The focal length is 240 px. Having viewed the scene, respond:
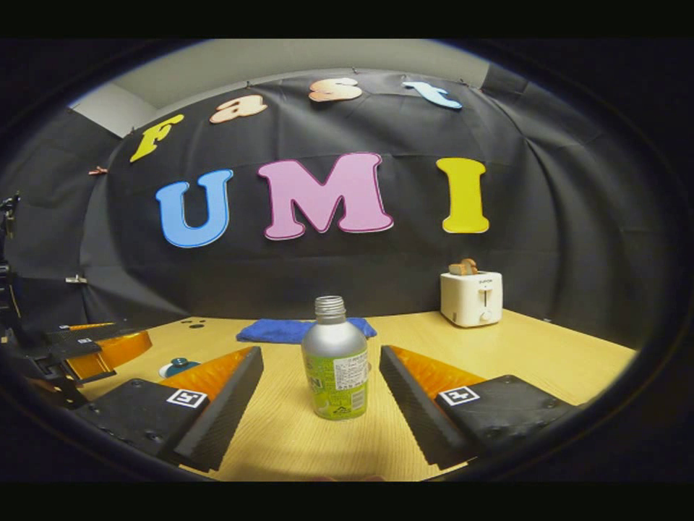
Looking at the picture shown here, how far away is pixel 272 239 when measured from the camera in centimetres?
64.5

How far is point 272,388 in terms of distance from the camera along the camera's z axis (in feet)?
0.944

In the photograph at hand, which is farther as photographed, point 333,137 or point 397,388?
point 333,137

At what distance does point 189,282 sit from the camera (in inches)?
25.62

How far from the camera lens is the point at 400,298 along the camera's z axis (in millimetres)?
690

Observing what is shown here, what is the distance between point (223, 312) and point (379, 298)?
1.726 ft

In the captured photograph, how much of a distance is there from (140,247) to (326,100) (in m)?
0.880

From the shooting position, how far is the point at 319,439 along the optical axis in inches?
6.89

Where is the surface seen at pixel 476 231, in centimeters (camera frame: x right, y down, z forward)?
(41.6, -10.4, 64.3)

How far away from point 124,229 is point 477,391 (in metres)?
1.065

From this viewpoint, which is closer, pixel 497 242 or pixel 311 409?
pixel 311 409

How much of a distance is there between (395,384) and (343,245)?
55.3cm

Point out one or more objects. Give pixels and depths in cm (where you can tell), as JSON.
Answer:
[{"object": "water bottle", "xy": [336, 368]}, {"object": "toaster", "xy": [471, 298], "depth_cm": 49.4}]

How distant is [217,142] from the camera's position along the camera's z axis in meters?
0.601

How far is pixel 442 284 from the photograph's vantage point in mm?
645

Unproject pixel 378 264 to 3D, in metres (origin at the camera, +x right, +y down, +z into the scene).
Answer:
(0.092, 0.013, 0.666)

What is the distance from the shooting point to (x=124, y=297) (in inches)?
19.67

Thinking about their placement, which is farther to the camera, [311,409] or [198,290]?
[198,290]
